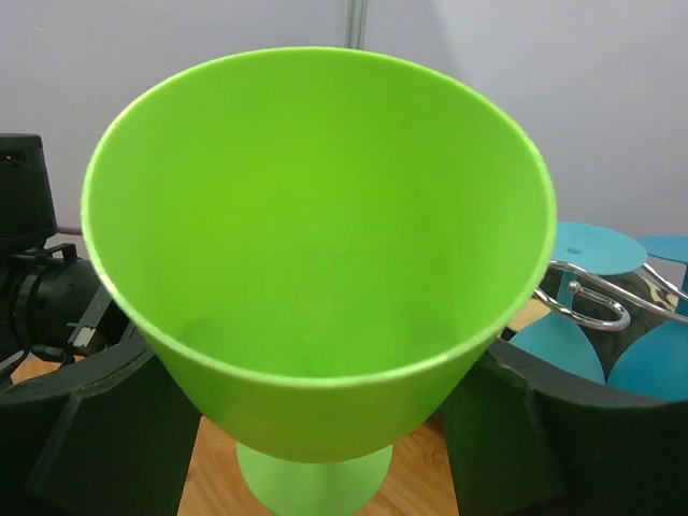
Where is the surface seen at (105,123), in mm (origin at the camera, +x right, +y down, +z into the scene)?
(-378, -213, 667)

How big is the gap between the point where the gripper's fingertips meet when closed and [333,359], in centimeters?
2.5

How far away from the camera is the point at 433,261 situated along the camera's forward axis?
0.119m

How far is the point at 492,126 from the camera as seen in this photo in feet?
0.297

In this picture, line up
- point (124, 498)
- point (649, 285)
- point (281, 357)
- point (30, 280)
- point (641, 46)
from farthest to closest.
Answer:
point (641, 46) → point (649, 285) → point (30, 280) → point (281, 357) → point (124, 498)

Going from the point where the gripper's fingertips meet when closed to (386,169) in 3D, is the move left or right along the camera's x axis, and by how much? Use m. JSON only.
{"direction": "right", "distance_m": 0.020}

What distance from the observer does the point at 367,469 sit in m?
0.189

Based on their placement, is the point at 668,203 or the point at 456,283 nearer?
the point at 456,283

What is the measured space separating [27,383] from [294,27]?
2.940ft

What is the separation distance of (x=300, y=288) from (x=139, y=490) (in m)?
0.076

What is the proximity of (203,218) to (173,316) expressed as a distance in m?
0.027

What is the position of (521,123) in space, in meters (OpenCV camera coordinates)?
(0.313, -0.228, 0.718)

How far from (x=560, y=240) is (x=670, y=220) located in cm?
46.0

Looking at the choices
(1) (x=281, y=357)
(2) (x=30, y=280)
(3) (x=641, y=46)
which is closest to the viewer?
(1) (x=281, y=357)

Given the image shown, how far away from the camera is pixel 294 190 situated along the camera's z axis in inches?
5.03

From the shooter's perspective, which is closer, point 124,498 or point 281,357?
point 124,498

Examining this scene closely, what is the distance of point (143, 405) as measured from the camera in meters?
0.092

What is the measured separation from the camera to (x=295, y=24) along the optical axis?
83.2cm

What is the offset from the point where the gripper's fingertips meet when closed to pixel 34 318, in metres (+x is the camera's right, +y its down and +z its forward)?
(-0.160, 0.015, 0.076)

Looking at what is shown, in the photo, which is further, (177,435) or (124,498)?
(177,435)

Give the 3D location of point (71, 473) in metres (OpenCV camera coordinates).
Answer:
(-0.044, 0.036, 0.068)

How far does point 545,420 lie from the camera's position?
0.213 ft

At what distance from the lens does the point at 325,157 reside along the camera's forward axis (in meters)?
0.123

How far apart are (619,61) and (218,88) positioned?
705 millimetres

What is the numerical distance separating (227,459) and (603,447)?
52.0 centimetres

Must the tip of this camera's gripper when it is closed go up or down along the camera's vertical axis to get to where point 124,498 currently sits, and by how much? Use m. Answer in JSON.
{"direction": "down", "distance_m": 0.030}

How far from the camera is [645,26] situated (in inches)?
22.57
